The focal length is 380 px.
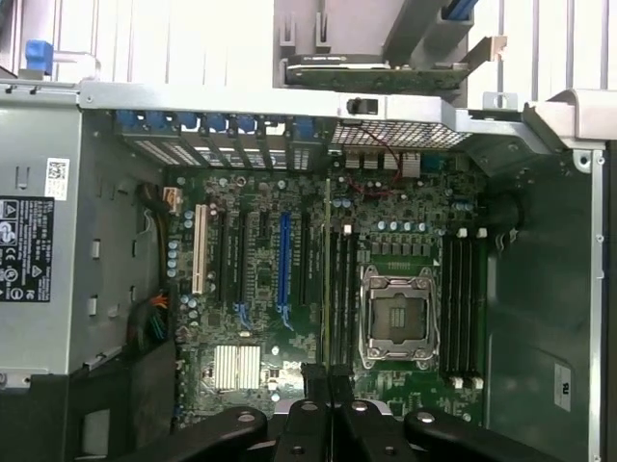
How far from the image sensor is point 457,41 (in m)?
0.40

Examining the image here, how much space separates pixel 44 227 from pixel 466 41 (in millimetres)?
431

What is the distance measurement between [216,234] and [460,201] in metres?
0.25

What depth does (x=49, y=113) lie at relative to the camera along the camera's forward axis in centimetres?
23.0

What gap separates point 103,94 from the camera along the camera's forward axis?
0.23 m

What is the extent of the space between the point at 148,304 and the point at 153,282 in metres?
0.04

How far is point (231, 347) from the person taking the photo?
0.37m

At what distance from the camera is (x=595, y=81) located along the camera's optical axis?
419 mm

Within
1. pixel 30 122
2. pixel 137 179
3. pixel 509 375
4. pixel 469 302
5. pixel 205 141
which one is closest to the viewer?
pixel 30 122

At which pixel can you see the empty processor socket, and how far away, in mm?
[397, 319], 379 mm

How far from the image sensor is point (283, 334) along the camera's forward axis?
0.38 m

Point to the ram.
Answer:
[328, 261]

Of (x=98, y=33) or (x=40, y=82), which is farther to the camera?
(x=98, y=33)

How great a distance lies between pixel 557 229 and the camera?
28.1cm

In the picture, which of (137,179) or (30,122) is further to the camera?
(137,179)

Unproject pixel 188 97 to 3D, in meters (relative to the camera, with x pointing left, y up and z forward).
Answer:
(0.072, 0.084, 0.230)

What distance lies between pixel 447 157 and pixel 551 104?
0.426 feet

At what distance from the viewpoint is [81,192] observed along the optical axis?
9.27 inches

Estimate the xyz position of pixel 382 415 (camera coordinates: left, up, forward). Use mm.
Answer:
(-20, -49, 103)
